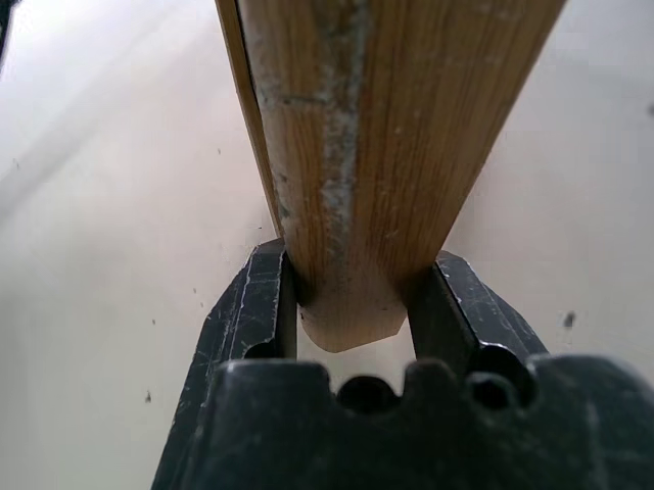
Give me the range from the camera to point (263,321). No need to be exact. 0.07 metres
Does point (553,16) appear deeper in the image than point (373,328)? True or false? false
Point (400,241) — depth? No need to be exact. 0.07 metres
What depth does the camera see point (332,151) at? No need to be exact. 0.06 metres
